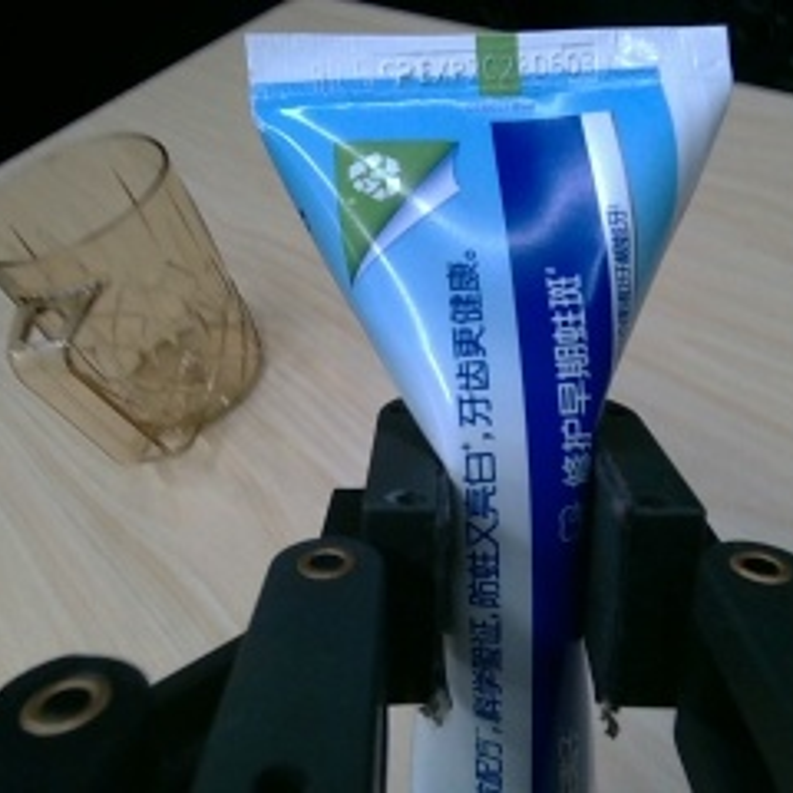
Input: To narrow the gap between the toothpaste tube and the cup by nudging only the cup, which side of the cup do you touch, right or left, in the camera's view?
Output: left
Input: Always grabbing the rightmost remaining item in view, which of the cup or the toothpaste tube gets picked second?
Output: the cup
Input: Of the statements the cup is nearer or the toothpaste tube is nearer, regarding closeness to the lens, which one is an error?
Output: the cup is nearer
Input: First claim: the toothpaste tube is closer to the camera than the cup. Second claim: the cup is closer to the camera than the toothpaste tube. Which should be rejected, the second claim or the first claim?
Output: the second claim
